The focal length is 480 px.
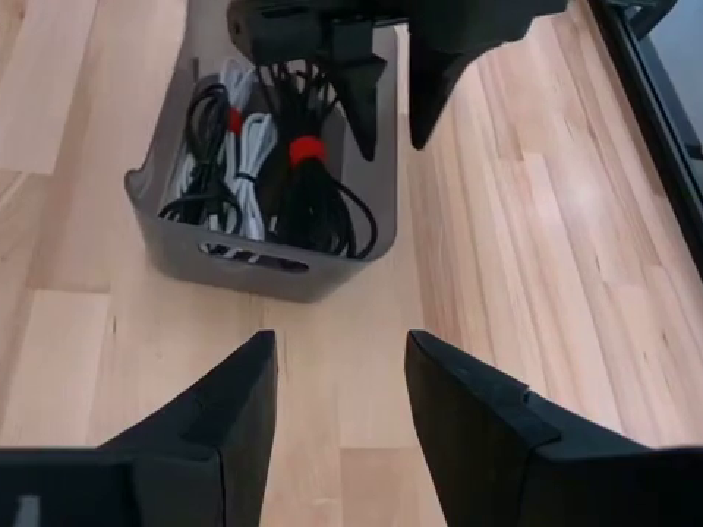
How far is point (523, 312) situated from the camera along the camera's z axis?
0.363 m

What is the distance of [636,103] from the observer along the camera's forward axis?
1.727 ft

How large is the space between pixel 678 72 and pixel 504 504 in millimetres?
2956

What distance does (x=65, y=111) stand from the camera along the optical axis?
0.999ft

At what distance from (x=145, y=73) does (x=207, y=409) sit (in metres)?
0.345

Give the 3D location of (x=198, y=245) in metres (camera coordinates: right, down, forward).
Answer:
(-0.079, -0.009, 0.239)

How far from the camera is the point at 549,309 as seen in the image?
0.373m

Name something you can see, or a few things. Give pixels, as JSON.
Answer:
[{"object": "red band", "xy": [303, 151]}]

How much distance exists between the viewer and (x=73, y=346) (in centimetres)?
24.6

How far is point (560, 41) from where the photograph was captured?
0.542 m

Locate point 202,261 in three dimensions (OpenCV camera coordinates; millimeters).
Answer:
(-83, -1, 258)

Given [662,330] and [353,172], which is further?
[662,330]

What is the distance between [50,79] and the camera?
311mm

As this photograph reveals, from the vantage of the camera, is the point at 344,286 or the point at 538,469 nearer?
the point at 538,469

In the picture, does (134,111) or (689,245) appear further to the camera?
(689,245)

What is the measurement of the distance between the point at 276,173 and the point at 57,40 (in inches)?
8.01

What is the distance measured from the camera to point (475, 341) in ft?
1.108

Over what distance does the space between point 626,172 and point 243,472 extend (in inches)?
20.02
